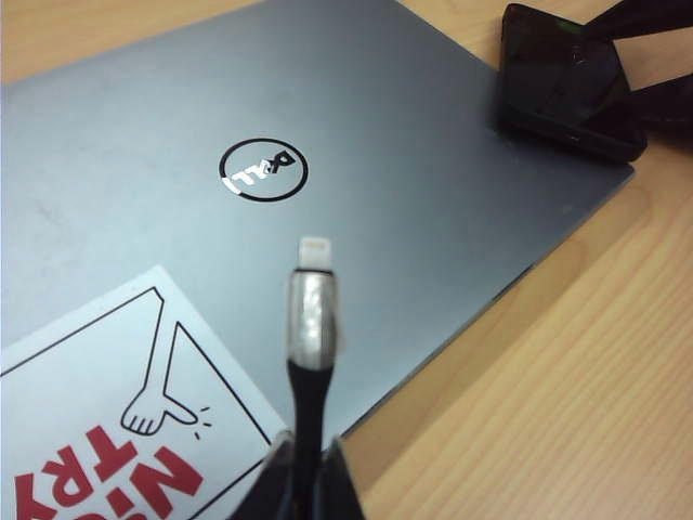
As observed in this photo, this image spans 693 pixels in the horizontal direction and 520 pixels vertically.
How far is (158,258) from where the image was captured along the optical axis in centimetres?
19.3

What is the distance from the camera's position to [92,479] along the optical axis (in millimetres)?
147

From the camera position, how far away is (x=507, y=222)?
23.0 cm

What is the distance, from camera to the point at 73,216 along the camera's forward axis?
7.82 inches

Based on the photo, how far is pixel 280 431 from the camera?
6.26 inches

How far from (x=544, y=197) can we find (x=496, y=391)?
10.0 cm

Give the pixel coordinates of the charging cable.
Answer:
(308, 358)

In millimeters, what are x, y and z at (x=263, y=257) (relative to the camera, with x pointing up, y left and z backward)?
(2, 38, -200)

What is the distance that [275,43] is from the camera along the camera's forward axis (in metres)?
0.283

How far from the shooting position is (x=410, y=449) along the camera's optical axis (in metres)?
0.185

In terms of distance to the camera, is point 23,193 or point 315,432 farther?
point 23,193

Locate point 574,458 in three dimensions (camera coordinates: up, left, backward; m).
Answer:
(-0.076, -0.085, -0.191)

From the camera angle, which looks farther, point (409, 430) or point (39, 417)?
point (409, 430)

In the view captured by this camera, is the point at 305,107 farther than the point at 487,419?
Yes

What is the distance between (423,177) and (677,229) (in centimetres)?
14.8

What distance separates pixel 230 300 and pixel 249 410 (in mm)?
43

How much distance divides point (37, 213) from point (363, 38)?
20.2cm

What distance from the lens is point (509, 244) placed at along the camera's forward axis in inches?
8.78
